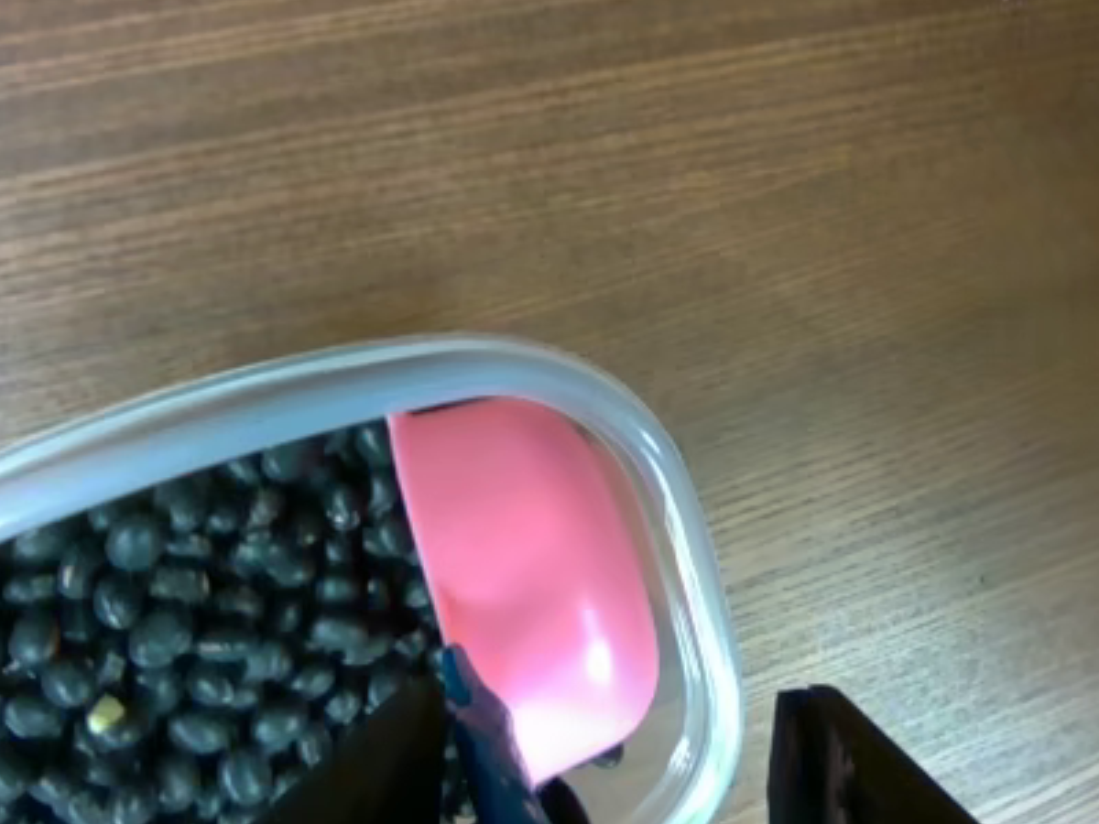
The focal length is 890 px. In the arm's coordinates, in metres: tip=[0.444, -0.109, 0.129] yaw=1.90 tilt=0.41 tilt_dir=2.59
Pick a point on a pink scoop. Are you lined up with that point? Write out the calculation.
Pink scoop: pixel (526, 539)
Where the gripper would land: (503, 536)
Gap right in the picture ≈ 0.004 m
Gap up in the picture ≈ 0.000 m
Picture right, in the arm's axes = (cos(yaw), sin(yaw)) = (cos(1.90), sin(1.90)) = (-0.323, 0.946)
Picture up, in the arm's axes = (-sin(yaw), cos(yaw)) = (-0.946, -0.323)
Move = gap right * picture right + gap up * picture up = 0.004 * (-0.323, 0.946) + 0.000 * (-0.946, -0.323) = (-0.001, 0.004) m
New position = tip + move = (0.444, -0.109) + (-0.001, 0.004) = (0.443, -0.105) m
Distance to move = sqrt((-0.001)^2 + 0.004^2) = 0.004 m
Lined up (within 0.02 m)? 0.004 < 0.02, so yes
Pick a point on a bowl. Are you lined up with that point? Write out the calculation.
Bowl: pixel (212, 418)
Where the gripper would land: (503, 536)
Gap right in the picture ≈ -0.046 m
Gap up in the picture ≈ 0.024 m
Picture right, in the arm's axes = (cos(yaw), sin(yaw)) = (cos(1.90), sin(1.90)) = (-0.323, 0.946)
Picture up, in the arm's axes = (-sin(yaw), cos(yaw)) = (-0.946, -0.323)
Move = gap right * picture right + gap up * picture up = -0.046 * (-0.323, 0.946) + 0.024 * (-0.946, -0.323) = (-0.008, -0.051) m
New position = tip + move = (0.444, -0.109) + (-0.008, -0.051) = (0.436, -0.160) m
Distance to move = sqrt((-0.008)^2 + (-0.051)^2) = 0.052 m
Lined up (within 0.02 m)? 0.052 >= 0.02, so no
